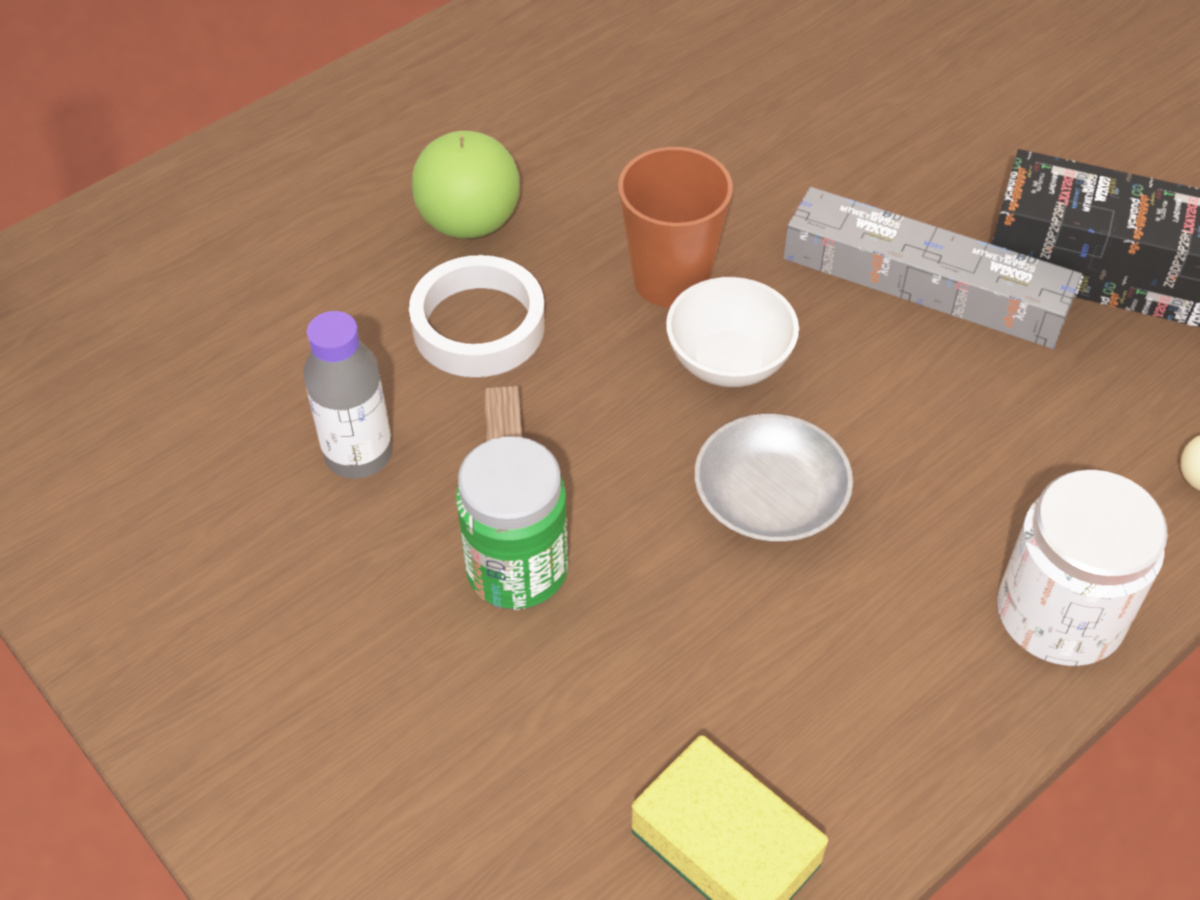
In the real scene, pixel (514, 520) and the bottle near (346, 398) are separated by 15 cm, point to point.
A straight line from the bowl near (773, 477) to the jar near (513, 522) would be 21 cm long.
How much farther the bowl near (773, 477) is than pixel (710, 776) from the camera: 17 cm.
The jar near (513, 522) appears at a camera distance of 89 cm.
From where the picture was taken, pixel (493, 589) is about 95 cm away.
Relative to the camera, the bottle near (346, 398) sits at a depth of 97 cm.
